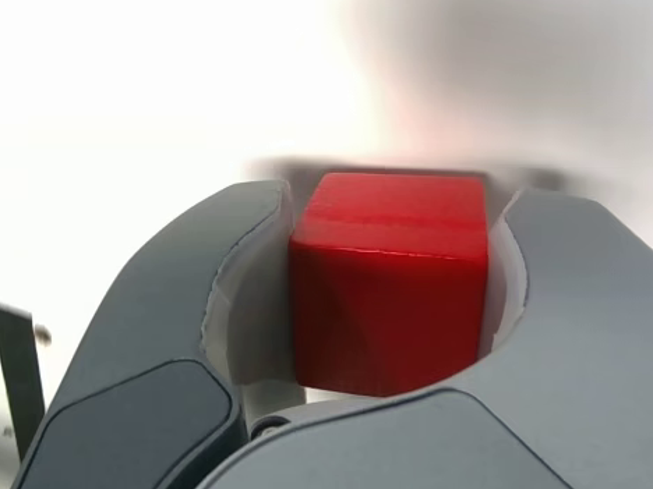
Query: Depth reading at pixel (501, 194)? Round it.
Result: 15 centimetres.
Query: Compare the depth of pixel (449, 185) and pixel (38, 230). Which is farther?
Result: Pixel (38, 230).
Query: Estimate how far from the lens pixel (41, 149) is. Round it.
Result: 17 centimetres.
Query: Please tell me the depth of pixel (158, 48) as seen from the camera. Round it.
Result: 15 centimetres.
Query: Please verify whether the lens is less than 19 centimetres from pixel (48, 18).
Result: Yes.
Query: Find the distance between pixel (173, 414) and the camera. Round it.
Result: 7 centimetres.
